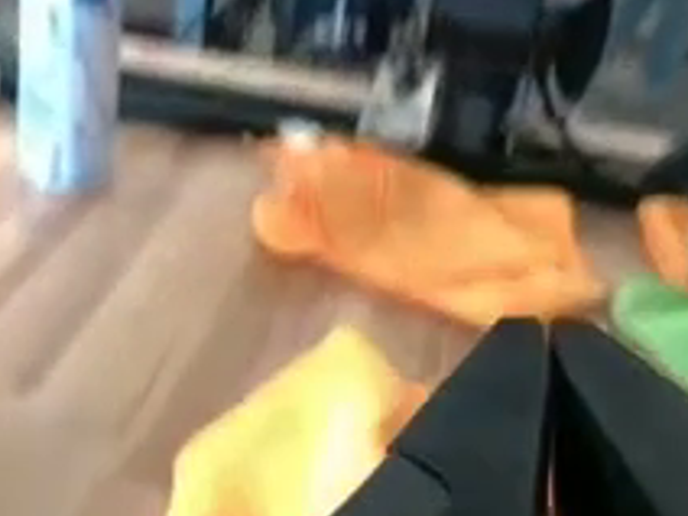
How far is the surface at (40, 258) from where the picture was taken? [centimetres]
60.5 centimetres
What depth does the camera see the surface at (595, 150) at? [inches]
31.9 inches
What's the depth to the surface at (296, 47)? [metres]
2.120 metres
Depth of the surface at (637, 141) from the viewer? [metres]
0.873 metres
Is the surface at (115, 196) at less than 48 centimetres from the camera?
nope
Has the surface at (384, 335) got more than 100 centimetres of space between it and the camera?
nope
